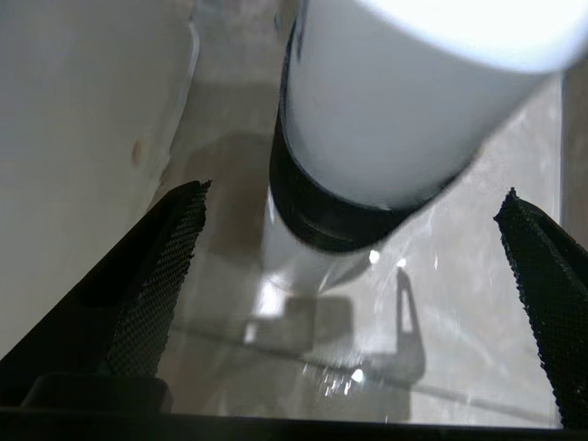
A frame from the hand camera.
1. whats closer to the camera the surface at [541, 133] or the surface at [448, 304]
That's the surface at [448, 304].
2. Let me know the depth of the surface at [454, 331].
It's about 8.8 inches away.
3. How far is it from the surface at [454, 331] over to the surface at [448, 304]?
Straight line: 0.6 inches.
4. Where along the depth axis is the surface at [445, 384], counting from the camera?
That's 8.5 inches.
